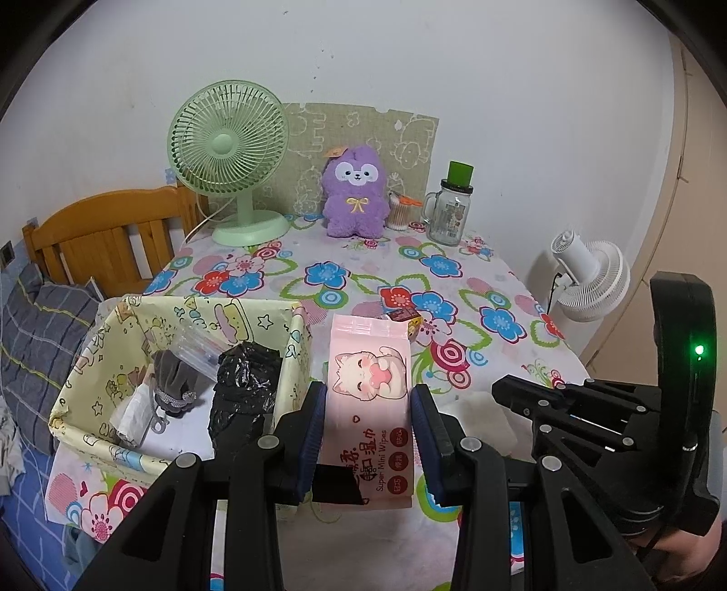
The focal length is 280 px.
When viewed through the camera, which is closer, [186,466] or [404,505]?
[186,466]

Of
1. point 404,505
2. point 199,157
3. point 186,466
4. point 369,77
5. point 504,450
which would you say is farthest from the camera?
point 369,77

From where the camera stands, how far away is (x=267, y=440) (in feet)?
0.253

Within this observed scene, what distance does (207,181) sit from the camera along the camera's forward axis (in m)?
0.379

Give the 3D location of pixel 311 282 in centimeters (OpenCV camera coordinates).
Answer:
(-8.4, -5.3, 42.4)

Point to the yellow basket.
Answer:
(86,364)

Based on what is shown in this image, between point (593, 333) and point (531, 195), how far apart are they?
0.901 metres

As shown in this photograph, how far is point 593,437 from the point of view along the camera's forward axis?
94 mm

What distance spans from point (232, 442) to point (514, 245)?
88.8 cm

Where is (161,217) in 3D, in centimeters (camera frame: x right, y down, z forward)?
(-54.2, -26.5, 55.9)

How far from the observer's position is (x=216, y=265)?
1.451ft

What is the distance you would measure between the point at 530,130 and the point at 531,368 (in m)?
0.659

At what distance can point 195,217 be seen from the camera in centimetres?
57.5

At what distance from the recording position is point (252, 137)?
349 millimetres

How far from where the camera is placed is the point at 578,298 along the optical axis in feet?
2.143

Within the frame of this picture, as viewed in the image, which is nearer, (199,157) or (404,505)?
(404,505)

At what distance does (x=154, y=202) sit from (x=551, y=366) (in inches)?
36.18

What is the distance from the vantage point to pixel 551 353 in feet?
1.164
